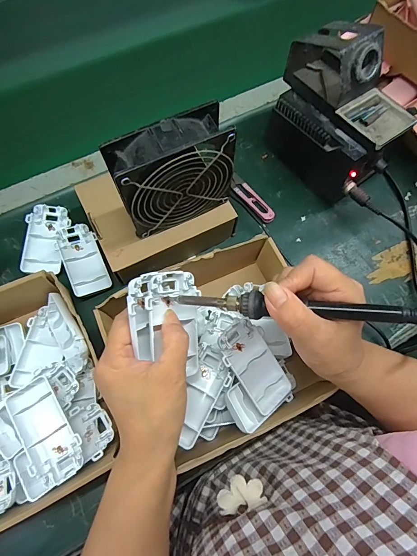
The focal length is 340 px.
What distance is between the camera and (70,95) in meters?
0.746

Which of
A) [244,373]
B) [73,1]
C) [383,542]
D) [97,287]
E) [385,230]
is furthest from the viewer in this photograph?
[73,1]

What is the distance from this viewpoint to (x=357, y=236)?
464 mm

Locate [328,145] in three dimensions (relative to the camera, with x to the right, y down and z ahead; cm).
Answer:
(14.9, -16.4, 41.5)

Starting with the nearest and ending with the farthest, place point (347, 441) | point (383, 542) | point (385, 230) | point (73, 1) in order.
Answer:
point (383, 542), point (347, 441), point (385, 230), point (73, 1)

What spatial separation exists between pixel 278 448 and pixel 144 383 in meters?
0.185

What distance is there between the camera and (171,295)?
0.299 m

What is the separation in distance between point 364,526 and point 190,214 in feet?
1.045

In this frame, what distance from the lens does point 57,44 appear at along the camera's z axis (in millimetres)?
703

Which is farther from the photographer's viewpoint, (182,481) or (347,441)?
(182,481)

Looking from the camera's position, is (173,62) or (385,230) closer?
(385,230)

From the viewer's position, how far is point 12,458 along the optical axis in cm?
32.2

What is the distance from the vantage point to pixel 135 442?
0.843ft

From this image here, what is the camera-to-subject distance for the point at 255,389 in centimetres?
34.0

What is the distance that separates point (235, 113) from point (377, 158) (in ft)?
0.731

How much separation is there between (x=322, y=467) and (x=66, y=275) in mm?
339

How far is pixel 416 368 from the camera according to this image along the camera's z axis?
1.019 ft

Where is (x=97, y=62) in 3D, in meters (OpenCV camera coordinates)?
(-0.246, -0.476, 0.740)

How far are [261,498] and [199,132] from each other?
0.315m

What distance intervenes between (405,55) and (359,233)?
0.920 feet

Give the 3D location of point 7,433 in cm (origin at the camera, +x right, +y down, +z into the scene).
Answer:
(-20.3, 15.7, 33.9)

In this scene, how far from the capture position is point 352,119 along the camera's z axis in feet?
1.324
